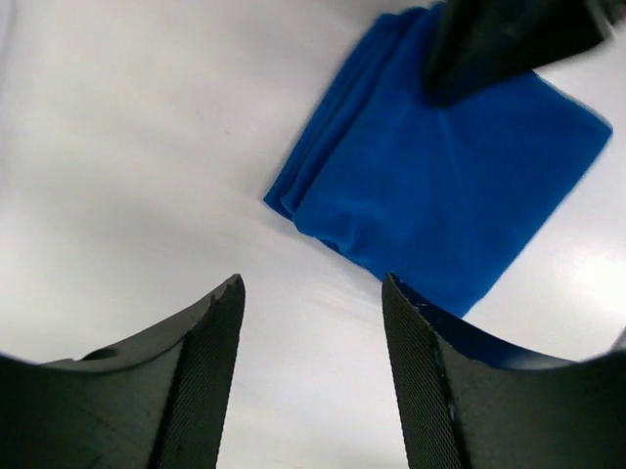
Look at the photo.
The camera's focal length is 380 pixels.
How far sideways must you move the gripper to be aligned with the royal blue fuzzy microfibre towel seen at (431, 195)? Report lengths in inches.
right 3.0
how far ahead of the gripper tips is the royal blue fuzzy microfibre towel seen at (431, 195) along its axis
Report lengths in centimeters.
9.1
